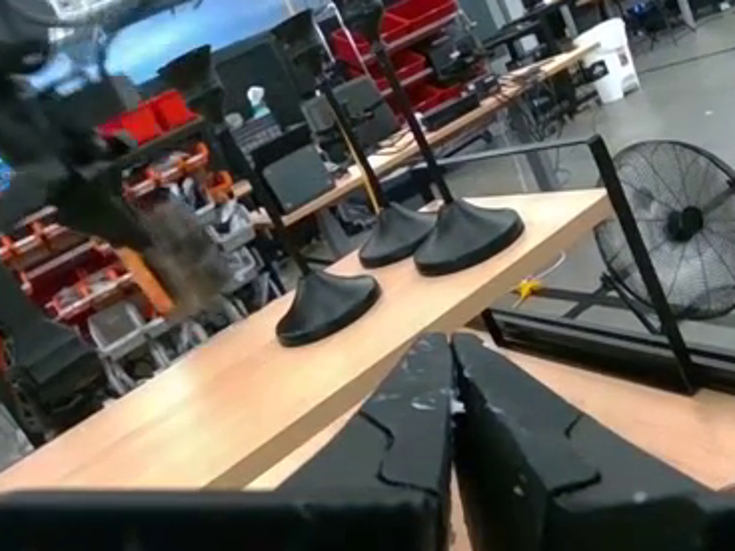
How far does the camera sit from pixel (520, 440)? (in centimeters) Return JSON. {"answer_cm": 7}
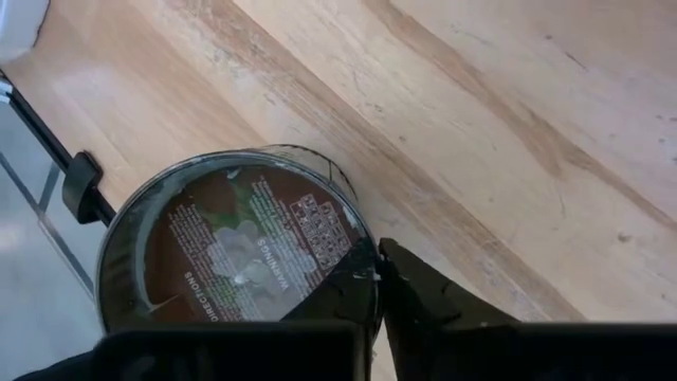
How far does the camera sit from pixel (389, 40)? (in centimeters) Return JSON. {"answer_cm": 16}
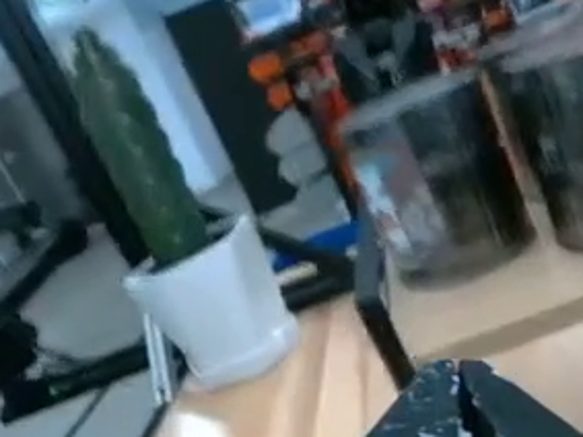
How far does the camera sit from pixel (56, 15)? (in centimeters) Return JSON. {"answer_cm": 497}
